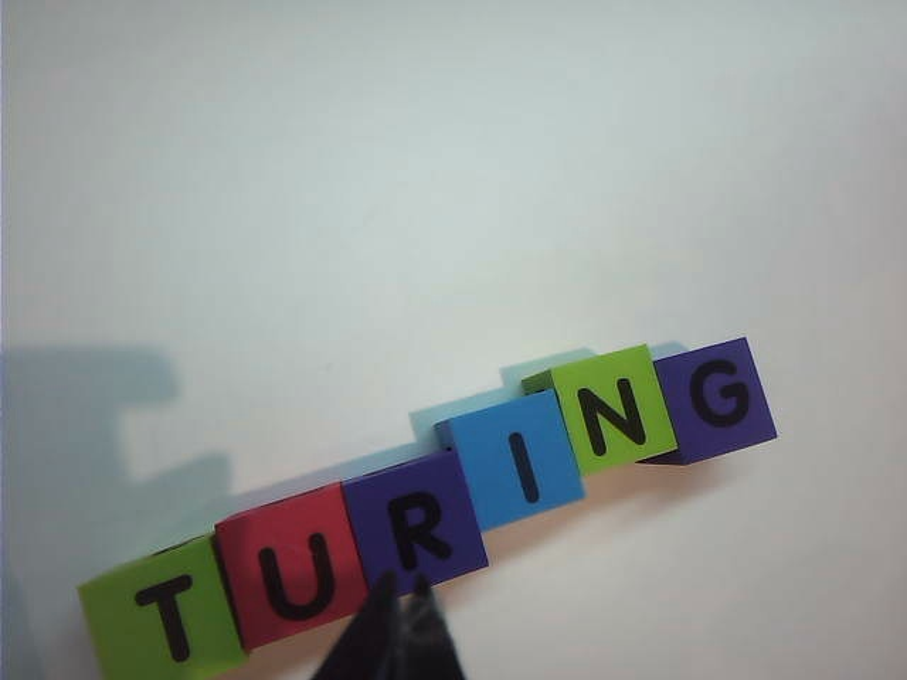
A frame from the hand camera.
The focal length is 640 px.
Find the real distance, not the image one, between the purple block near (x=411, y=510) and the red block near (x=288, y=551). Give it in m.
0.051 m
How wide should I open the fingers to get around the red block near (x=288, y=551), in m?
0.050 m
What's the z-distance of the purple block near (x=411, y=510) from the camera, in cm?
26.9 cm
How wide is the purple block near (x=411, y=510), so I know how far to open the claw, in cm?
4.9 cm
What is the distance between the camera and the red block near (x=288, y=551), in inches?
10.2 in
